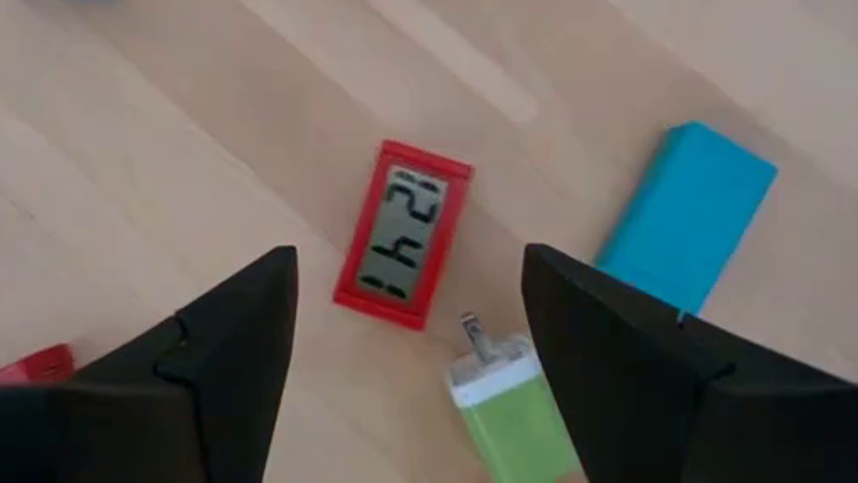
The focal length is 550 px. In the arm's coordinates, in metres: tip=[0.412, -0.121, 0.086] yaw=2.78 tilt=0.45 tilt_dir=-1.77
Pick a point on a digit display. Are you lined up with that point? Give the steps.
Digit display: pixel (404, 234)
Where the gripper would land: (414, 251)
Gap right in the picture ~ -0.003 m
Gap up in the picture ~ 0.005 m
Picture right, in the arm's axes = (cos(yaw), sin(yaw)) = (cos(2.78), sin(2.78)) = (-0.935, 0.354)
Picture up, in the arm's axes = (-sin(yaw), cos(yaw)) = (-0.354, -0.935)
Move = gap right * picture right + gap up * picture up = -0.003 * (-0.935, 0.354) + 0.005 * (-0.354, -0.935) = (0.001, -0.006) m
Target = tip + move = (0.412, -0.121) + (0.001, -0.006) = (0.413, -0.127) m
Length of the move = sqrt(0.001**2 + (-0.006)**2) = 0.006 m
Lined up (within 0.02 m)? 0.006 < 0.02, so yes
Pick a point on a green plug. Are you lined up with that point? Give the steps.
Green plug: pixel (510, 399)
Where the gripper would land: (414, 251)
Gap right in the picture ~ 0.030 m
Gap up in the picture ~ -0.046 m
Picture right, in the arm's axes = (cos(yaw), sin(yaw)) = (cos(2.78), sin(2.78)) = (-0.935, 0.354)
Picture up, in the arm's axes = (-sin(yaw), cos(yaw)) = (-0.354, -0.935)
Move = gap right * picture right + gap up * picture up = 0.030 * (-0.935, 0.354) + (-0.046) * (-0.354, -0.935) = (-0.012, 0.054) m
Target = tip + move = (0.412, -0.121) + (-0.012, 0.054) = (0.400, -0.067) m
Length of the move = sqrt((-0.012)**2 + 0.054**2) = 0.055 m
Lined up (within 0.02 m)? 0.055 >= 0.02, so no
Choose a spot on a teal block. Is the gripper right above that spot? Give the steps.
Teal block: pixel (687, 214)
Where the gripper would land: (414, 251)
Gap right in the picture ~ 0.095 m
Gap up in the picture ~ 0.012 m
Picture right, in the arm's axes = (cos(yaw), sin(yaw)) = (cos(2.78), sin(2.78)) = (-0.935, 0.354)
Picture up, in the arm's axes = (-sin(yaw), cos(yaw)) = (-0.354, -0.935)
Move = gap right * picture right + gap up * picture up = 0.095 * (-0.935, 0.354) + 0.012 * (-0.354, -0.935) = (-0.093, 0.022) m
Target = tip + move = (0.412, -0.121) + (-0.093, 0.022) = (0.319, -0.099) m
Length of the move = sqrt((-0.093)**2 + 0.022**2) = 0.096 m
Lined up (within 0.02 m)? 0.096 >= 0.02, so no
